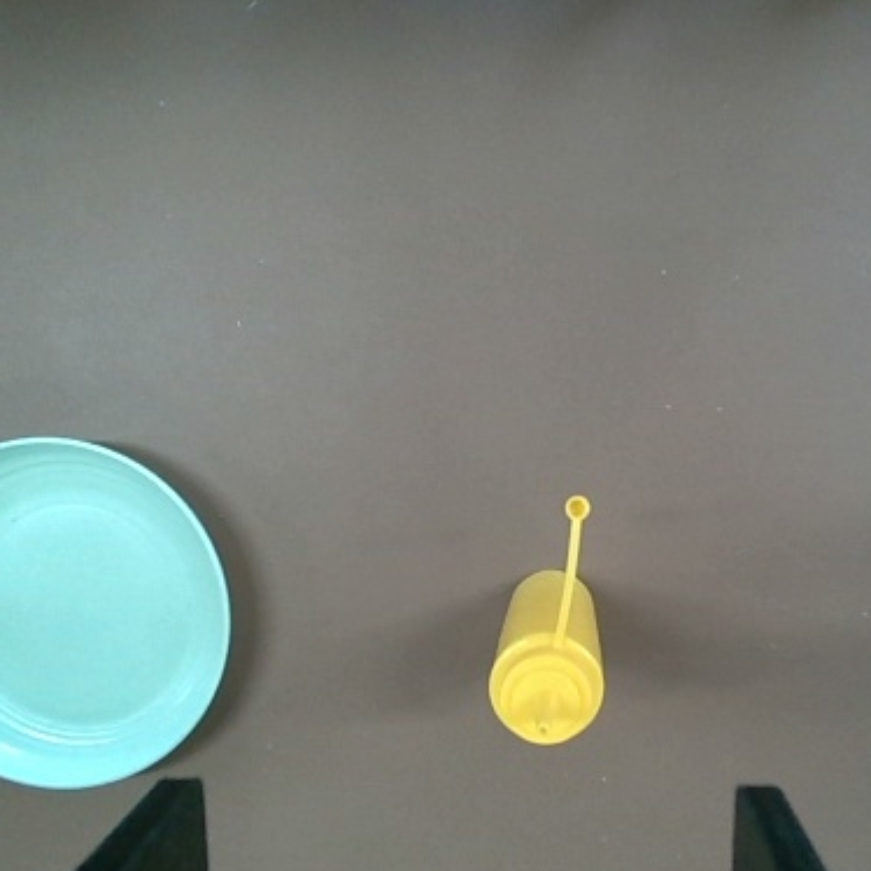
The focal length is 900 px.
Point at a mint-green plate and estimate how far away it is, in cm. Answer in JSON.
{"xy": [52, 588], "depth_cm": 51.5}
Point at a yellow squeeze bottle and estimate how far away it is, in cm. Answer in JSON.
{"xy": [548, 660], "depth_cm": 36.5}
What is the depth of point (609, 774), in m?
0.522
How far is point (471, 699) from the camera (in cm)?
52.0
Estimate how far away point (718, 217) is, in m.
0.491
